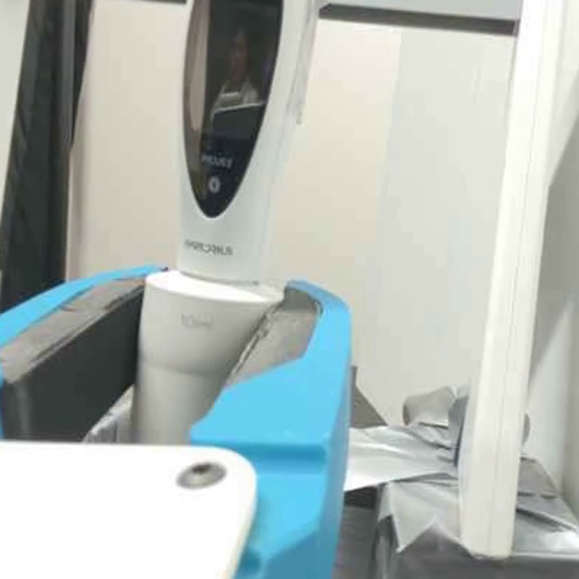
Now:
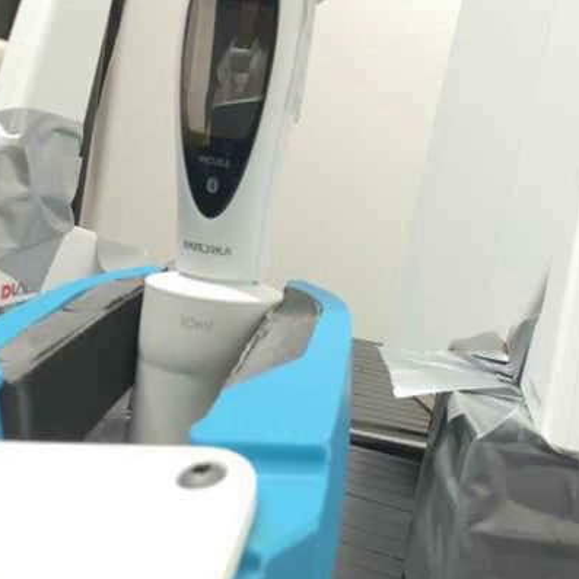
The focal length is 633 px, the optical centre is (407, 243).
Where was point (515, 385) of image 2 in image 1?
[452, 463]
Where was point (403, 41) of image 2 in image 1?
[371, 47]
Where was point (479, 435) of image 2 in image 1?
[400, 547]
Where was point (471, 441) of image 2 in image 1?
[395, 551]
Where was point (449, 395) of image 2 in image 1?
[383, 489]
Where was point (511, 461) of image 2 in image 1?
[434, 569]
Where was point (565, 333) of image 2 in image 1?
[482, 430]
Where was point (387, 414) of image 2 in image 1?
hidden
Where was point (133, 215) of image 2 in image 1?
[120, 244]
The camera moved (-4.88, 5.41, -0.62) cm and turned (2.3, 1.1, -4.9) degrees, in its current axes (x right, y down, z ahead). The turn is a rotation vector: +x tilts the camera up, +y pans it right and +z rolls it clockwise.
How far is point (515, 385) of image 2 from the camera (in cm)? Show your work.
Match in image 1: (452, 463)
Lens distortion: small
Without the rotation = (452, 463) rotated by (-2.3, -1.1, 4.9) degrees = (420, 494)
Shift in y = 494 − 385 = 109 px
Pixels from centre = 494 − 243 = 251 px
Depth = (focal length × move down − pixels from centre × move ahead) / shift = (633 × 5.41 − 251 × (-0.62)) / 109 = (3424.53 − (-155.62)) / 109 = 3580.15 / 109 = 32.8 cm
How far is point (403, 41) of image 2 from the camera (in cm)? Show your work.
Match in image 1: (371, 47)
Lens distortion: small
Without the rotation = (371, 47) rotated by (-2.3, -1.1, 4.9) degrees = (375, 71)
Shift in y = 71 − 41 = 30 px
Pixels from centre = 71 − 243 = -172 px
Depth = (focal length × move down − pixels from centre × move ahead) / shift = (633 × 5.41 − (-172) × (-0.62)) / 30 = (3424.53 − 106.64) / 30 = 3317.89 / 30 = 110.6 cm
